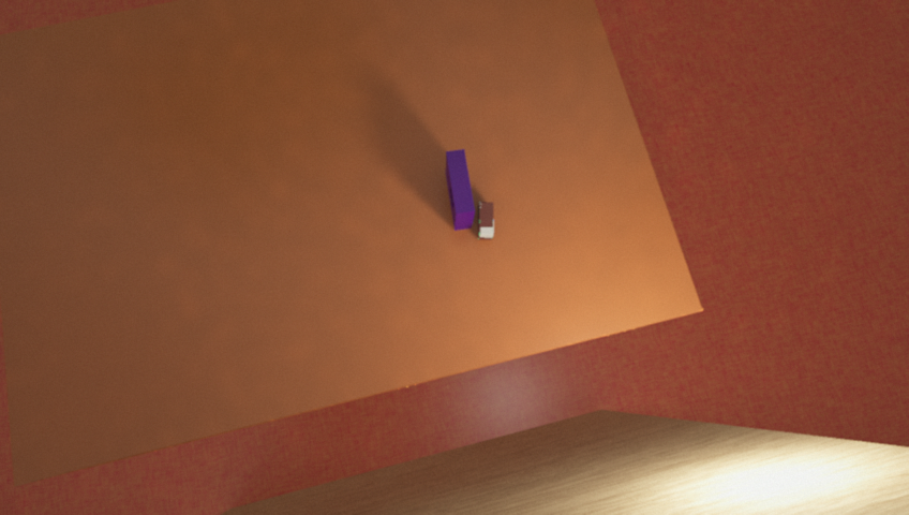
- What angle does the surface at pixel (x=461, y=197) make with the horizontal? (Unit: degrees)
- 0°
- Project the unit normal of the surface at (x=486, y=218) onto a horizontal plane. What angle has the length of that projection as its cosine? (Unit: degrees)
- 90°
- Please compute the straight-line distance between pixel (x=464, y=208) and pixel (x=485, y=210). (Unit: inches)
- 3 in
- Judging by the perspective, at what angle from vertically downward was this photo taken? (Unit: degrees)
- 13°
